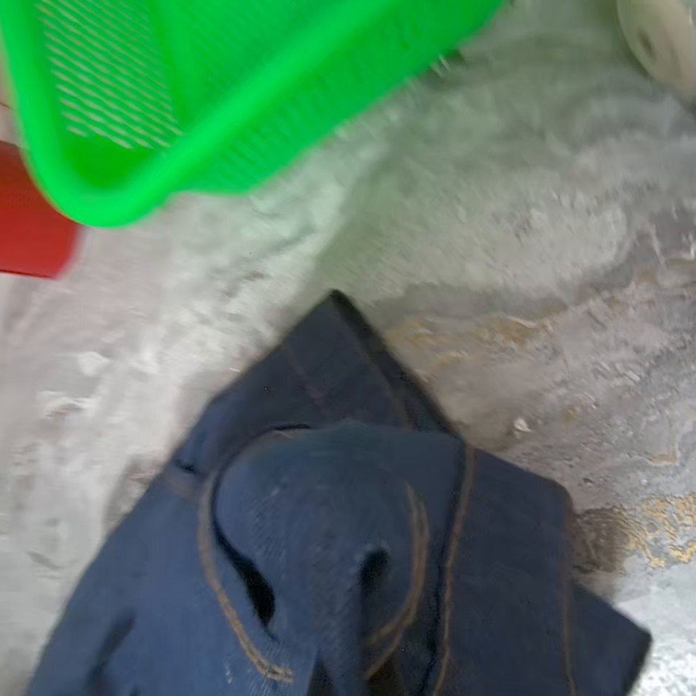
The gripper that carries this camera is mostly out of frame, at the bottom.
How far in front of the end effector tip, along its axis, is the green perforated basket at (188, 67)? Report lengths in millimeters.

Around 292mm to go.

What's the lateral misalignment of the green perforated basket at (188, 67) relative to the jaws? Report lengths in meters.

From here, 0.105m to the left.

